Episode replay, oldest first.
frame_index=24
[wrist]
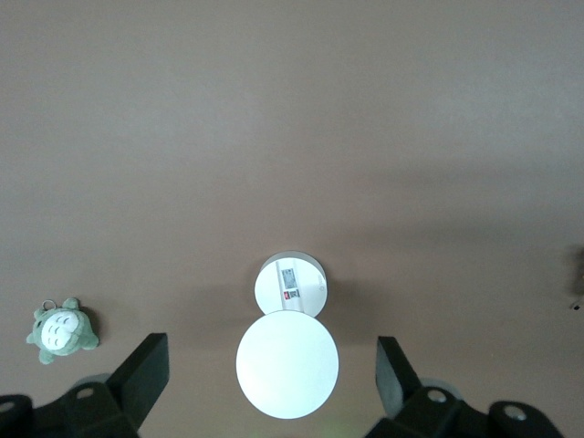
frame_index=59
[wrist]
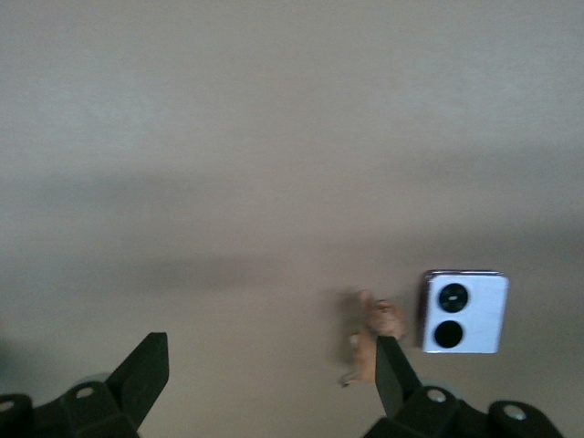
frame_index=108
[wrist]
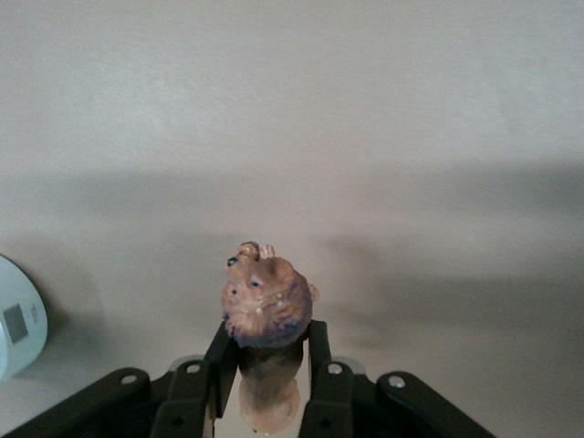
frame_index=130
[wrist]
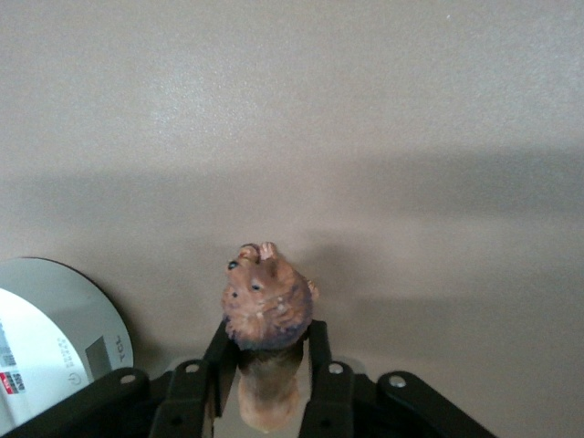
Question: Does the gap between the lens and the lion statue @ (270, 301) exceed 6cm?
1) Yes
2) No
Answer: 1)

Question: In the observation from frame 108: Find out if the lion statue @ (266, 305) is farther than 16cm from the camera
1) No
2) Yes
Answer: 1)

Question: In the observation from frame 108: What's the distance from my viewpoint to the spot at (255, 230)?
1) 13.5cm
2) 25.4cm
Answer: 2)

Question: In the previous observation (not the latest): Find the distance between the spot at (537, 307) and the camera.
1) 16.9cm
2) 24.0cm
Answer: 2)

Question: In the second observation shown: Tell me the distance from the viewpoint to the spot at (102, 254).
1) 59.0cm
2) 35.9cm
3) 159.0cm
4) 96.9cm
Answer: 2)

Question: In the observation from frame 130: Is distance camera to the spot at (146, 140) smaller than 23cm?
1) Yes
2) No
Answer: 1)

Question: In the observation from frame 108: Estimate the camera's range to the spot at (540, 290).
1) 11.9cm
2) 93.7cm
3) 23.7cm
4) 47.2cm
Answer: 3)

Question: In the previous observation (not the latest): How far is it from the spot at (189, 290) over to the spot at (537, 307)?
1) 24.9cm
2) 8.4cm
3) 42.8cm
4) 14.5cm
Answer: 1)

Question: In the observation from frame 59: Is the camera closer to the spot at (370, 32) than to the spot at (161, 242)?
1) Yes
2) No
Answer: 1)

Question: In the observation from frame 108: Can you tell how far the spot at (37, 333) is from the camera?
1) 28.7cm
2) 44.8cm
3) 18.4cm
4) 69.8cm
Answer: 1)

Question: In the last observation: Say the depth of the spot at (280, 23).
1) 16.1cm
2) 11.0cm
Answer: 1)

